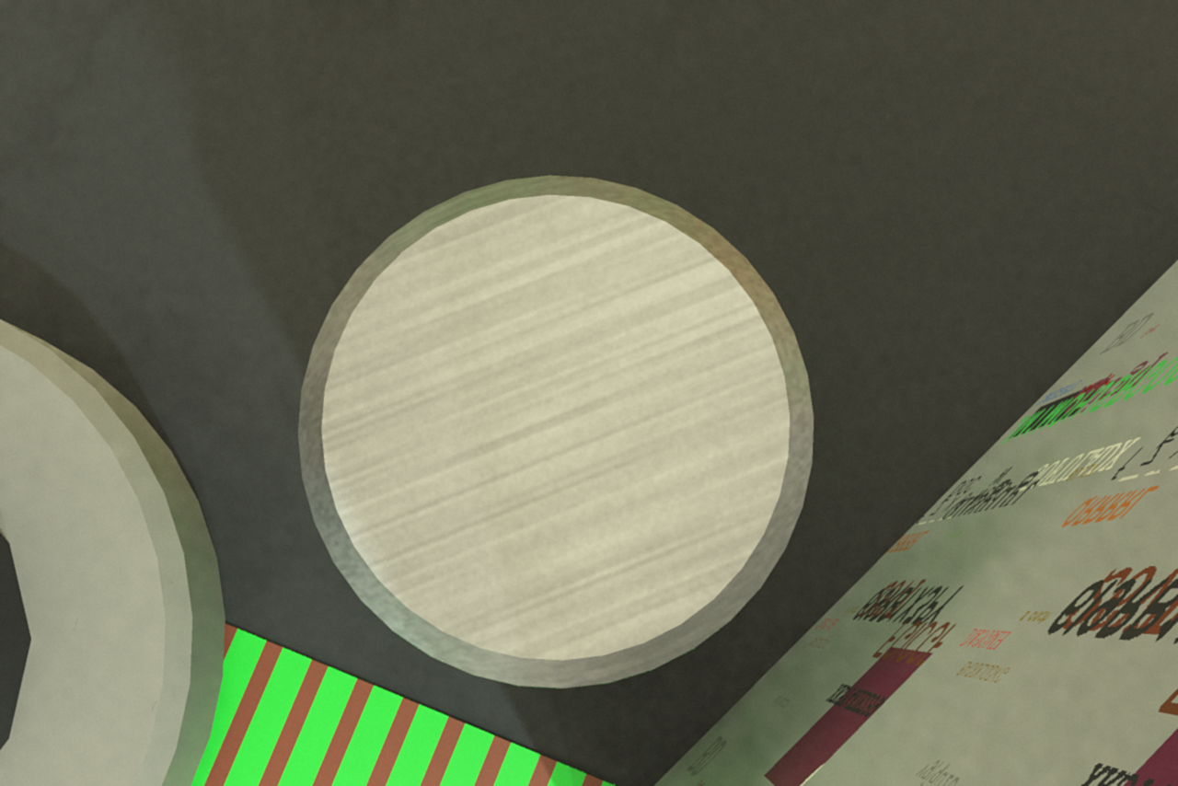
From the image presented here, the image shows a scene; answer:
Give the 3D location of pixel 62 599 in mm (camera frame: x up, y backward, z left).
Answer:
(-38, -283, 98)

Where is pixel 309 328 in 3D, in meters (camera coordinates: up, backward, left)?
(0.014, -0.327, 0.060)

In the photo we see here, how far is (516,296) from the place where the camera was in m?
0.216

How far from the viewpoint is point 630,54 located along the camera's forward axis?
13.23 inches

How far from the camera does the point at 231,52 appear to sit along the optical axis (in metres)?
0.335

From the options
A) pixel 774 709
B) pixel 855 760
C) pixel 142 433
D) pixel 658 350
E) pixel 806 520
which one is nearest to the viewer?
pixel 855 760

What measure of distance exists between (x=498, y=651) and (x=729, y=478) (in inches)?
1.58

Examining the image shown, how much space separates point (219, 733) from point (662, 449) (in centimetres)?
14.7

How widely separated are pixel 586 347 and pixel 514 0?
14.7cm

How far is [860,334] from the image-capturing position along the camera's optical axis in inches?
12.91

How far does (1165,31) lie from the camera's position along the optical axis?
0.338 meters

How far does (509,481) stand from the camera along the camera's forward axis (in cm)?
21.3

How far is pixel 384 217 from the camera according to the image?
330 mm

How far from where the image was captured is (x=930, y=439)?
12.80 inches

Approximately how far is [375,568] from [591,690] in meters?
0.117

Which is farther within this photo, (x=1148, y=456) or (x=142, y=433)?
(x=142, y=433)

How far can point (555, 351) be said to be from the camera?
0.215 metres

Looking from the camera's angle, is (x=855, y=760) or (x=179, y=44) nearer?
(x=855, y=760)

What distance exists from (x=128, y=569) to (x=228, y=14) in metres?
0.128

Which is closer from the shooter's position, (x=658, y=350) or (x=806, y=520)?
(x=658, y=350)

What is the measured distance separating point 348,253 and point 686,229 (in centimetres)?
12.9

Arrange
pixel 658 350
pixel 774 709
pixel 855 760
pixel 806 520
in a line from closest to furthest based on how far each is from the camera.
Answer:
pixel 855 760 < pixel 658 350 < pixel 774 709 < pixel 806 520

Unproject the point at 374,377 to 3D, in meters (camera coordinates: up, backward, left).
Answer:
(0.002, -0.215, 0.030)
